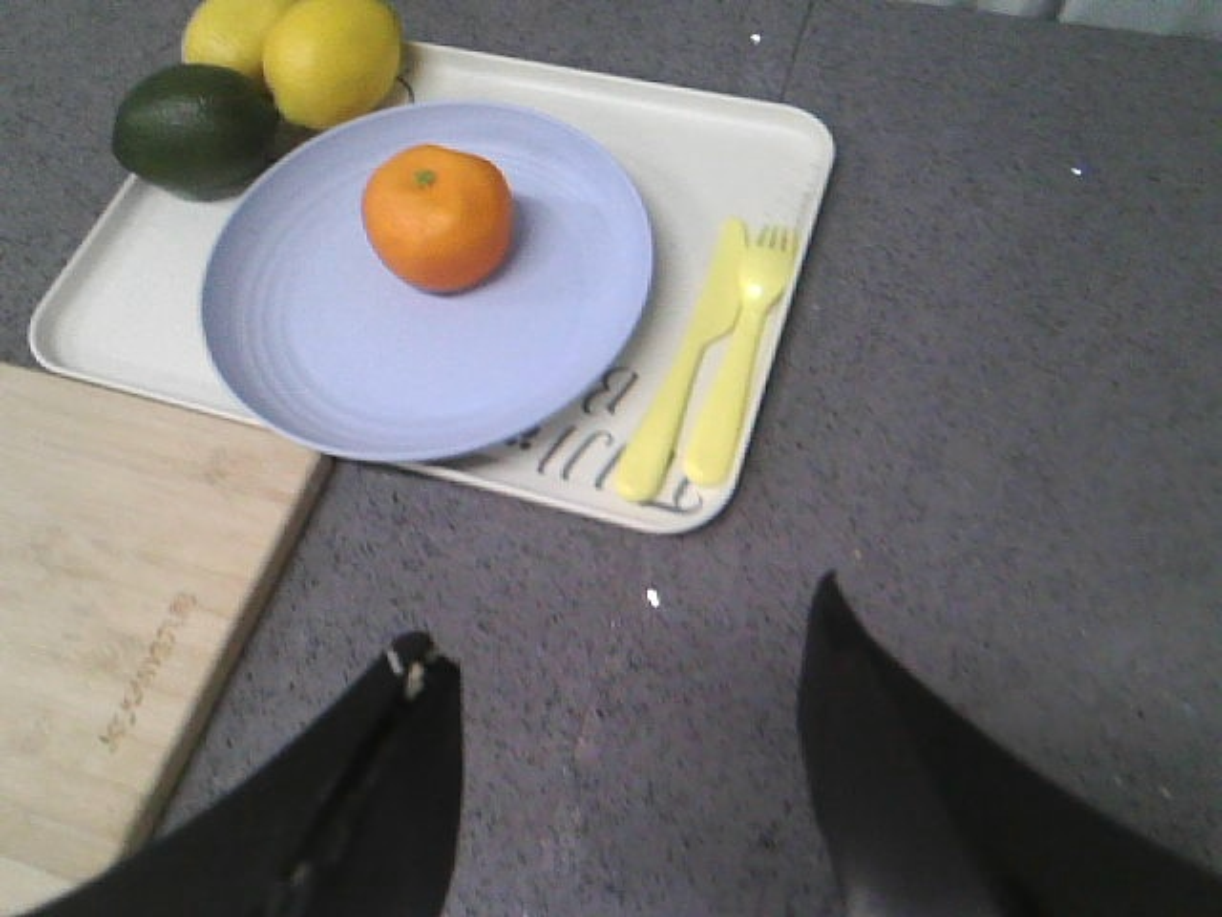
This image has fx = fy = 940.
how wide the plate is? [inches] Number only. 9.2
I need to know which is nearer the camera, the wooden cutting board or the tray. wooden cutting board
Camera distance of the plate? [inches] Number only. 18.9
